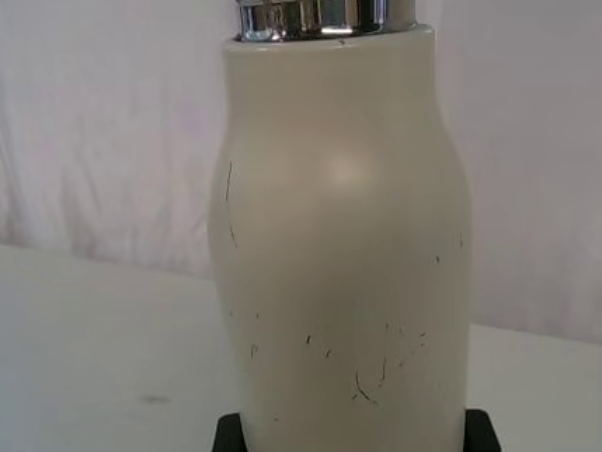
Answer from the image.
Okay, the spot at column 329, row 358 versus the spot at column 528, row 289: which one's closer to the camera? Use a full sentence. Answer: When the spot at column 329, row 358 and the spot at column 528, row 289 are compared by distance to the camera, the closer is the spot at column 329, row 358.
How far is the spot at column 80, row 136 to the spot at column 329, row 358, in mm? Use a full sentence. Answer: The distance separating the spot at column 80, row 136 and the spot at column 329, row 358 is roughly 584 mm.
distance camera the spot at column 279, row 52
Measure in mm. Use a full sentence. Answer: The camera is separated from the spot at column 279, row 52 by 108 mm.
